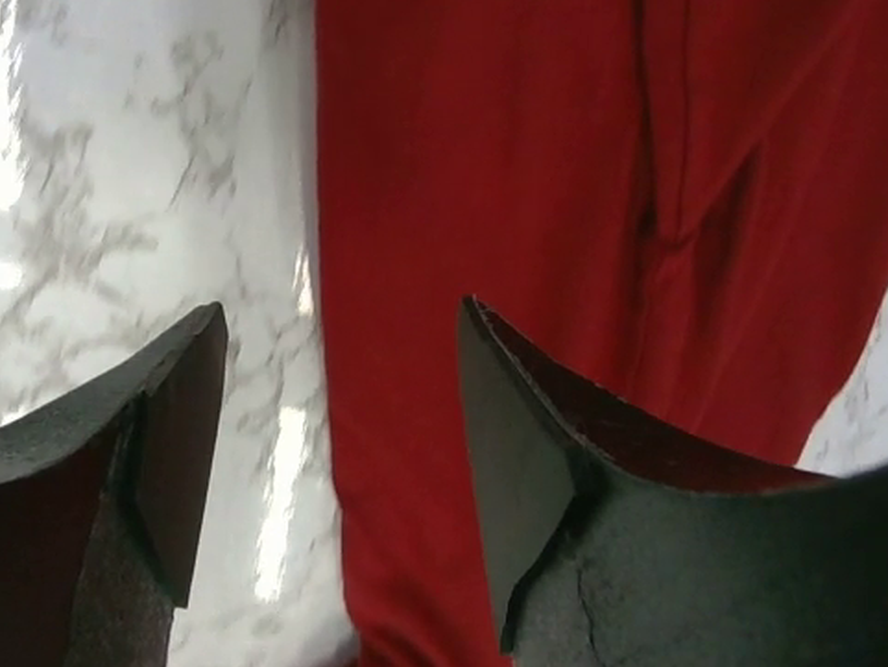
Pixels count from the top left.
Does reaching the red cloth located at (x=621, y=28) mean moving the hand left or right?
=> Right
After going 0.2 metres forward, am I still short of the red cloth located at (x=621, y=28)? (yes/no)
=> No
